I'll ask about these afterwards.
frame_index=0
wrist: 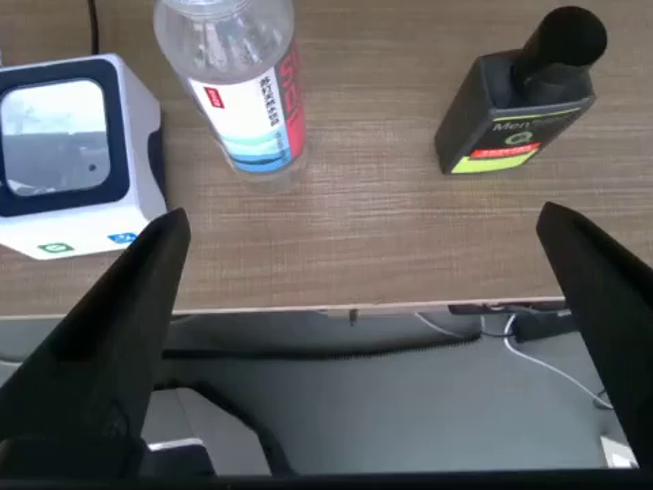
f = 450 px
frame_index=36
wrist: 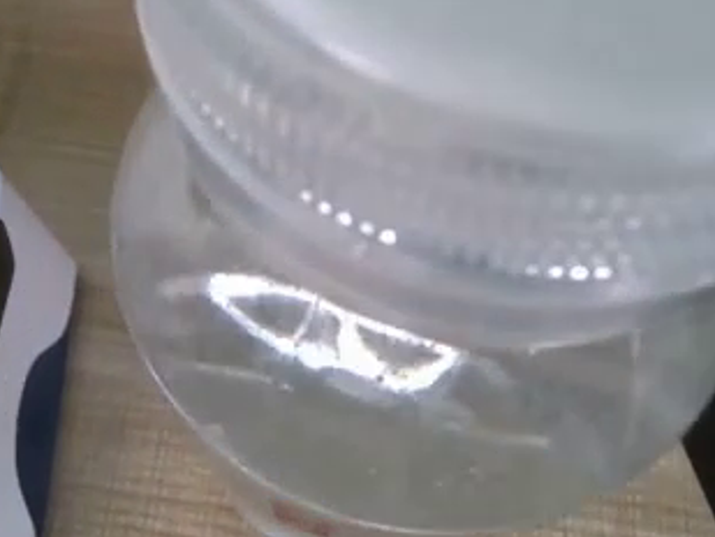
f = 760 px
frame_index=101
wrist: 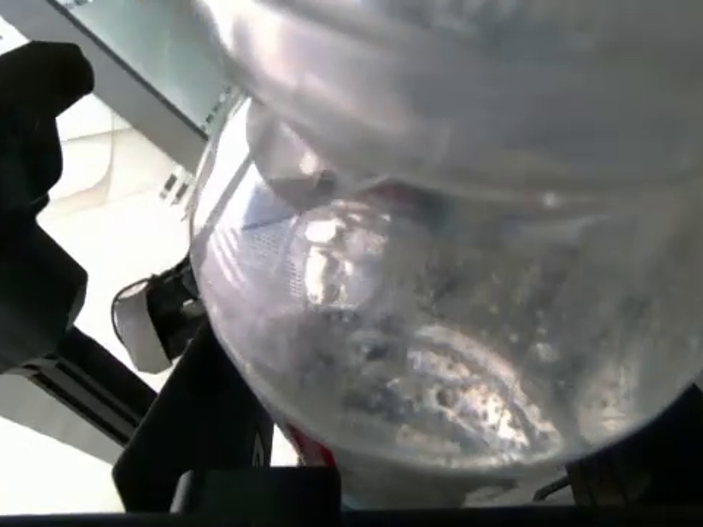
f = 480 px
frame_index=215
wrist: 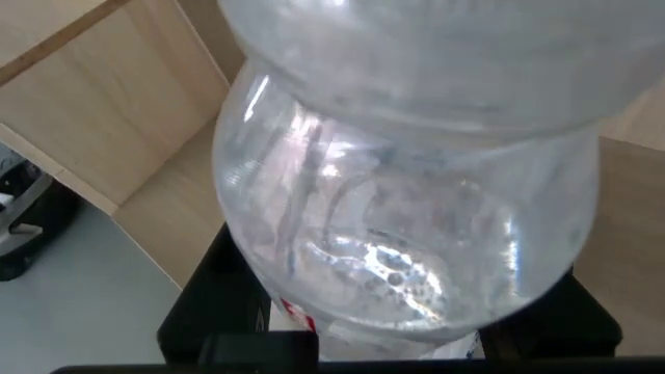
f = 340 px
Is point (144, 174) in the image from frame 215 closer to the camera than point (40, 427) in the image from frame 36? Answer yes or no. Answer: No.
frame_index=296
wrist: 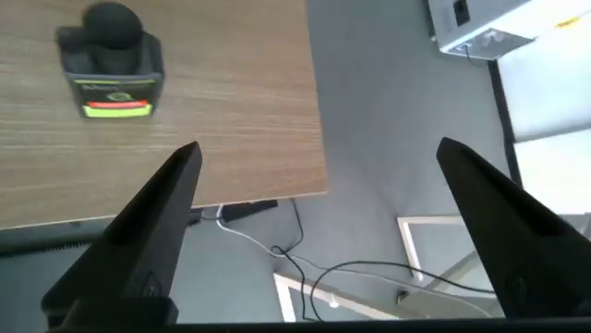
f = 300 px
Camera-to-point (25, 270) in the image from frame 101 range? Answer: Around 25.5 centimetres.
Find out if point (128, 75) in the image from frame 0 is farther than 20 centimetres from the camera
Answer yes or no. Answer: Yes.
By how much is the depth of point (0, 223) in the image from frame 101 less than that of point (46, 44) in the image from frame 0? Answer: 13.6 centimetres.
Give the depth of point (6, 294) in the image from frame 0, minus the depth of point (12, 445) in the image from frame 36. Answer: 15.2 centimetres.
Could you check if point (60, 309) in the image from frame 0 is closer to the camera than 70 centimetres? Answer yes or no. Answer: Yes.
